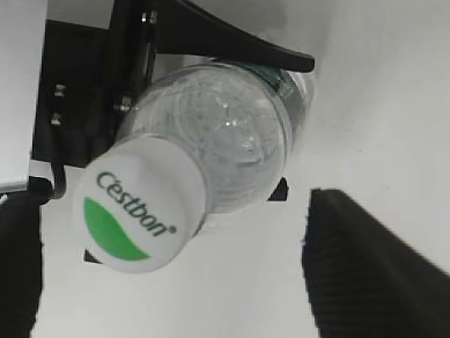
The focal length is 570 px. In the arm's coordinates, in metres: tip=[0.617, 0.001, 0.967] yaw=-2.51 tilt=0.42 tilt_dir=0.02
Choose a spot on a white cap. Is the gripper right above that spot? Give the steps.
White cap: pixel (139, 196)
Where the gripper would land: (255, 137)
Offset right in the image ≈ -0.017 m
Offset up in the image ≈ -0.001 m
Image right, in the arm's axes = (cos(yaw), sin(yaw)) = (cos(-2.51), sin(-2.51)) = (-0.807, -0.590)
Image up, in the arm's axes = (-sin(yaw), cos(yaw)) = (0.590, -0.807)
Move = offset right × image right + offset up × image up = -0.017 × (-0.807, -0.590) + (-0.001) × (0.590, -0.807) = (0.013, 0.011) m
New position = tip + move = (0.617, 0.001) + (0.013, 0.011) = (0.630, 0.012) m
Distance to move = √(0.013² + 0.011²) = 0.017 m
Lined up (within 0.02 m)? 0.017 < 0.02, so yes
